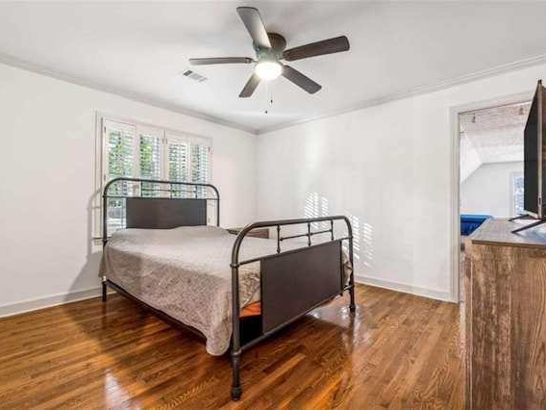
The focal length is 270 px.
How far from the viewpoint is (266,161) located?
5383mm

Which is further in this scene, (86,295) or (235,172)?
(235,172)

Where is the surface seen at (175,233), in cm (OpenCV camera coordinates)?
(-124, 36, 341)

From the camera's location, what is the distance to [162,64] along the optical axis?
284 cm

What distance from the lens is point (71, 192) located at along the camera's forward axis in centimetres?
311

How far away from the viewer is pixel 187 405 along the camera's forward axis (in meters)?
1.55

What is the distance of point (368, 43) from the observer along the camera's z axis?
2.56 meters

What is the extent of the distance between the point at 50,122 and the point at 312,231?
12.4 feet

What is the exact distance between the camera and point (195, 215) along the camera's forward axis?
413 cm

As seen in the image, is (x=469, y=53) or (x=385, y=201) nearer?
(x=469, y=53)

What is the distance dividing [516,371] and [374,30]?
8.11 feet

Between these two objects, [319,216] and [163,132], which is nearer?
[163,132]

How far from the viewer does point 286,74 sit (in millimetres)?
2474

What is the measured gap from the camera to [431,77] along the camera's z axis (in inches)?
128

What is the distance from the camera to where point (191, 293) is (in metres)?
1.93

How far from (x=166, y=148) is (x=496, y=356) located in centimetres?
406

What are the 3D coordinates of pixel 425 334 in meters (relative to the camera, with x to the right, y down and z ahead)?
(1.34, 1.14, 2.50)

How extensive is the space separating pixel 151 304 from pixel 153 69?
2444mm

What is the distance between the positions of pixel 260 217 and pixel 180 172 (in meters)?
1.91

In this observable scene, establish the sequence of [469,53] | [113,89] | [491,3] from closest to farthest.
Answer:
1. [491,3]
2. [469,53]
3. [113,89]

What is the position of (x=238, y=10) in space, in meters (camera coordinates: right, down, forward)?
(-0.21, -1.19, 1.67)

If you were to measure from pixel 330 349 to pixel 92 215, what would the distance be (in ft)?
10.1

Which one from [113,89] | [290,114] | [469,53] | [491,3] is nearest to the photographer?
[491,3]
